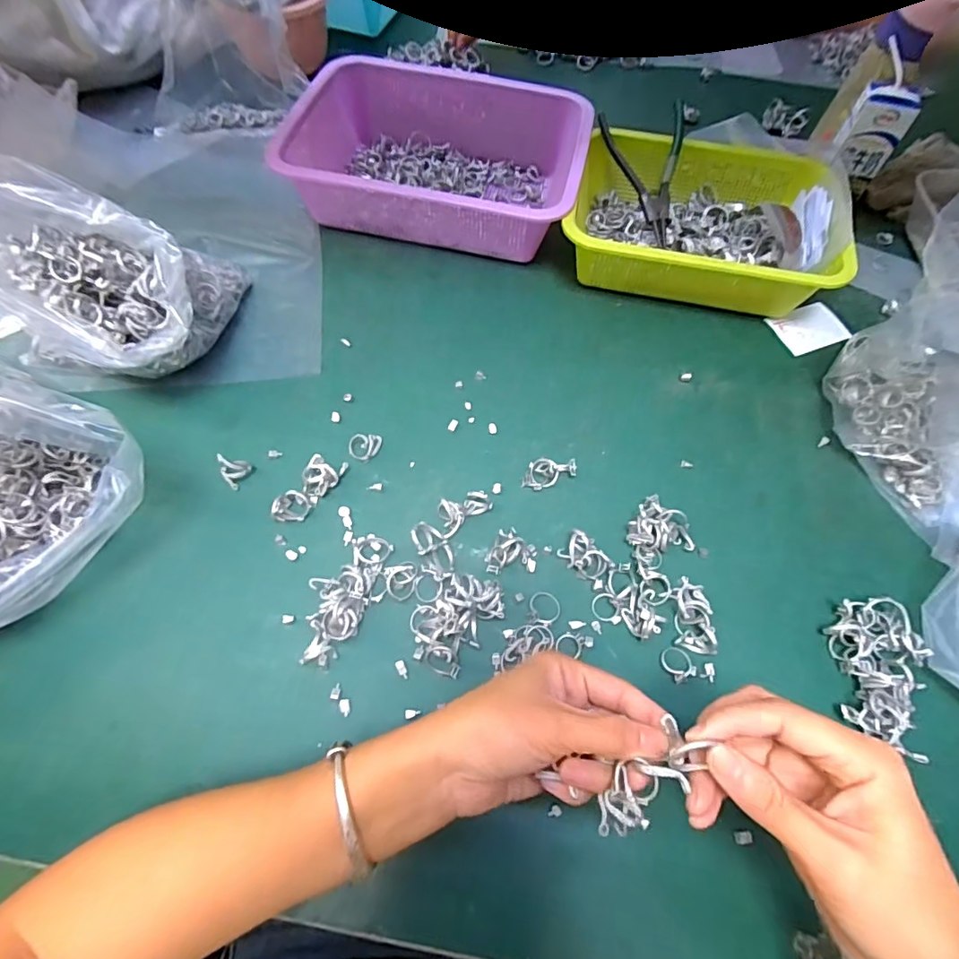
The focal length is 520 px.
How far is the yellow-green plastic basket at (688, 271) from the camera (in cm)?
53.8
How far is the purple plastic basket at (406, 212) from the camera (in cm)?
57.0
